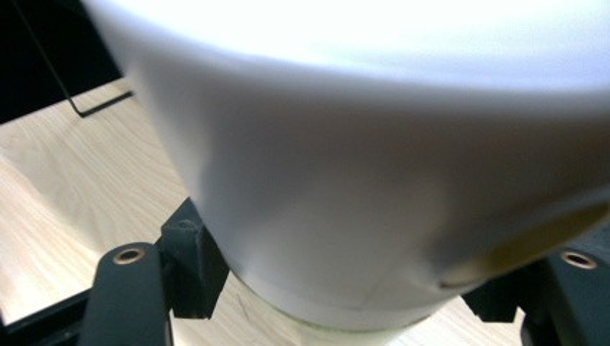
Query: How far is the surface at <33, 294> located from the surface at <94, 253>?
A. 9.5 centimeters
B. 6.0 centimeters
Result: B
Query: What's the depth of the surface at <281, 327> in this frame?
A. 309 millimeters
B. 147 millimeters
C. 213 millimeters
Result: A
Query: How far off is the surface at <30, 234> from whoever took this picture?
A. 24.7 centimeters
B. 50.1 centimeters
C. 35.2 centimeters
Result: C
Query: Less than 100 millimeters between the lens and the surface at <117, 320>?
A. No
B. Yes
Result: B
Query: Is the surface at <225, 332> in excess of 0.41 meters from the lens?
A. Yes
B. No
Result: B
